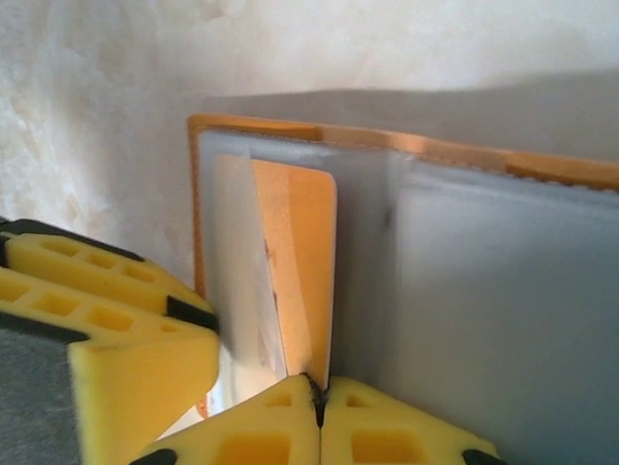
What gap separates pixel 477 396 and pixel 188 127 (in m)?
0.115

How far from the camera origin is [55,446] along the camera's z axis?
0.302 feet

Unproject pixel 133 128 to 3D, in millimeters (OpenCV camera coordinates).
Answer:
(-67, -39, 169)

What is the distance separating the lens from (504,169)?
0.248 ft

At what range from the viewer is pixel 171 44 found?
14.3 cm

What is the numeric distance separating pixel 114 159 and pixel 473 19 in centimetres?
15.3

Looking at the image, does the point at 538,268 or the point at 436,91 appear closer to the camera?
the point at 538,268

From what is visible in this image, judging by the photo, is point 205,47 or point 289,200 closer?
point 289,200

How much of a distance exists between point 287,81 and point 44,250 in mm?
82

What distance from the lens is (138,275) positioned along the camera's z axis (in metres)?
0.139

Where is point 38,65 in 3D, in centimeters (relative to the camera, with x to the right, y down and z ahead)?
(-13.9, -8.6, 22.9)

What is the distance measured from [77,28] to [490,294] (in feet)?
0.664

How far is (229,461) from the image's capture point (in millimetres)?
69

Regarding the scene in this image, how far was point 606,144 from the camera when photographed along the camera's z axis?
0.217ft

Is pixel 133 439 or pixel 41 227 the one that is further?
pixel 41 227

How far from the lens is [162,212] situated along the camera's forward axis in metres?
0.163

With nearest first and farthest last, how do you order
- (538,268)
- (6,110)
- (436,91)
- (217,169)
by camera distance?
(538,268), (436,91), (217,169), (6,110)

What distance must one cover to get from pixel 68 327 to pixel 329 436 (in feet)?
0.202

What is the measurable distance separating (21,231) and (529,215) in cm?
13.4

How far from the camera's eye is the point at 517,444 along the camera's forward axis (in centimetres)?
6.7

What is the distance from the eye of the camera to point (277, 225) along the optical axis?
0.105 meters

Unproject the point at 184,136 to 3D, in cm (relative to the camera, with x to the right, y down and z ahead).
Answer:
(-4.1, -3.1, 14.6)

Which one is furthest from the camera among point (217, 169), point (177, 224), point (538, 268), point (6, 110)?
point (6, 110)
